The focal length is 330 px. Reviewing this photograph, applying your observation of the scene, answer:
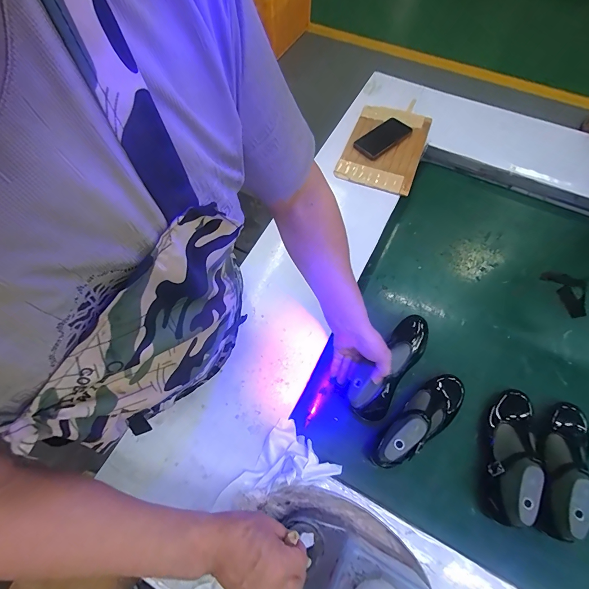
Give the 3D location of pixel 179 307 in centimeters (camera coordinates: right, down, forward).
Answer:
(-10.1, 1.1, 28.5)

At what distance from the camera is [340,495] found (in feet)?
1.72

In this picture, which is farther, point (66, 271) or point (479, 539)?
point (479, 539)

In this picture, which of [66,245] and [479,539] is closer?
[66,245]

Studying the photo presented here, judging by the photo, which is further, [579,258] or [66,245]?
[579,258]

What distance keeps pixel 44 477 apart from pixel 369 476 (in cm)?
48.4

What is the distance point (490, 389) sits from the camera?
66.1cm

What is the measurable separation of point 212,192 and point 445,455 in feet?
2.00

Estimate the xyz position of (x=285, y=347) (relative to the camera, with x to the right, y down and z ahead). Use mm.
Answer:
(-18, 105, 647)

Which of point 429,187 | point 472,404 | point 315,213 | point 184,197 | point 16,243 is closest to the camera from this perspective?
point 16,243

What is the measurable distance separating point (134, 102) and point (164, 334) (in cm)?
17.3

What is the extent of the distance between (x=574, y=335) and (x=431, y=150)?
0.60 metres

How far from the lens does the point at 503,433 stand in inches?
23.18

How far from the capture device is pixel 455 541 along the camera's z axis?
51.5 cm

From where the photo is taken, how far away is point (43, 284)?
0.18 meters

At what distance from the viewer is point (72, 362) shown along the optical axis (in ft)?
0.73

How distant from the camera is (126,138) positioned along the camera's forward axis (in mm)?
186

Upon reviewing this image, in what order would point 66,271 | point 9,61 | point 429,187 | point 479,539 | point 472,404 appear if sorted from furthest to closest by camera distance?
point 429,187 → point 472,404 → point 479,539 → point 66,271 → point 9,61

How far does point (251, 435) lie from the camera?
572mm

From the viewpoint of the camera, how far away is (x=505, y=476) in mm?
542

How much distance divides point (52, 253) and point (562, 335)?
883 mm

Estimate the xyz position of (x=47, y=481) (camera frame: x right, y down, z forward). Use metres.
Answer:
(-0.249, 0.188, 0.328)

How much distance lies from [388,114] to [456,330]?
66.0cm
